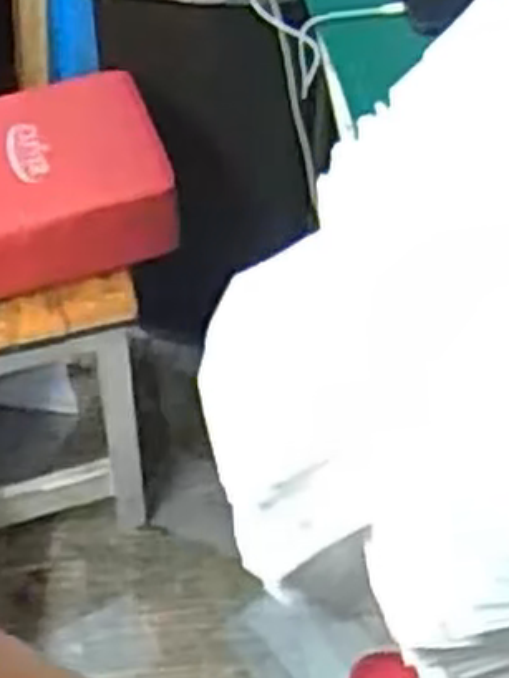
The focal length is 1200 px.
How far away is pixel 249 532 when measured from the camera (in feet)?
2.33

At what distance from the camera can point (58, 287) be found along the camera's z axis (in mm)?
1221

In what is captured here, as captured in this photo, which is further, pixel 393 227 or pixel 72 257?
pixel 72 257

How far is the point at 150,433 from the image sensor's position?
161.0 centimetres

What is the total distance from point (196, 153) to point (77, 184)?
0.601 feet

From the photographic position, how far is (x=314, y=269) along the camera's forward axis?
0.71 meters

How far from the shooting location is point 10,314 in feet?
3.99

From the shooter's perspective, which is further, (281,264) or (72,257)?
(72,257)

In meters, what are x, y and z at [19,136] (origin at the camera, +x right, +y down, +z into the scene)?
(-0.242, -0.209, 1.227)

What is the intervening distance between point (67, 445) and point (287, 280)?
41.81 inches

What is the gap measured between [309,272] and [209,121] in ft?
2.08

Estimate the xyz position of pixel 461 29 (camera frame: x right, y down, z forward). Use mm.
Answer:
(113, -168, 635)

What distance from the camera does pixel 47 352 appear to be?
125.2 centimetres

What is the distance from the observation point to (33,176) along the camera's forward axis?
1.22 meters

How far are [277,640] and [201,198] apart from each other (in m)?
0.55

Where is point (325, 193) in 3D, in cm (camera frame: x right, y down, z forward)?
(4.3, -8.9, 72.5)

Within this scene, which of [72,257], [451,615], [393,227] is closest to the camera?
[451,615]

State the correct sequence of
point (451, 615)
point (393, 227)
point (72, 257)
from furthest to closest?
1. point (72, 257)
2. point (393, 227)
3. point (451, 615)

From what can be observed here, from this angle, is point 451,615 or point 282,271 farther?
point 282,271

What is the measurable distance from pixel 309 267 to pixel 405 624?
211mm

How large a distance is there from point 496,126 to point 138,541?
1018 millimetres

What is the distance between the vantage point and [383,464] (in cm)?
66.1

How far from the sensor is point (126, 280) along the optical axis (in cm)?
122.2
